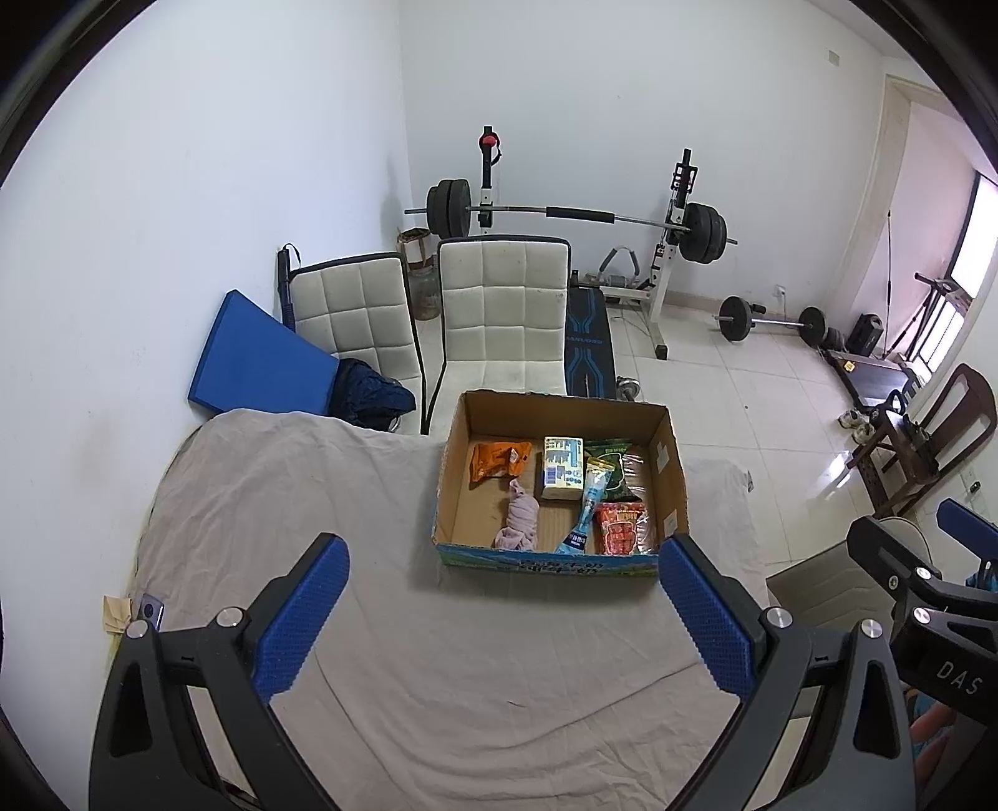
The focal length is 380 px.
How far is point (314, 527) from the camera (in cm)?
53.0
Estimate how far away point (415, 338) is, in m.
1.105
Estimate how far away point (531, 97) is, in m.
1.323
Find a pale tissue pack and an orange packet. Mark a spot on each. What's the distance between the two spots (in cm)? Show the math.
Pale tissue pack: pixel (562, 468), depth ≈ 55.2 cm
Orange packet: pixel (495, 460), depth ≈ 56.5 cm
Offset in the image plane ≈ 9.9 cm
Depth offset = 56.5 - 55.2 = 1.3 cm
Straight-line distance = sqrt(offset in the image plane^2 + depth offset^2) = sqrt(9.9^2 + 1.3^2) = 10.0 cm
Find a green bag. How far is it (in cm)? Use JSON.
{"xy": [615, 465], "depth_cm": 54.6}
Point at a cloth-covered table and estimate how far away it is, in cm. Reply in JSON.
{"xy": [473, 673], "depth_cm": 40.8}
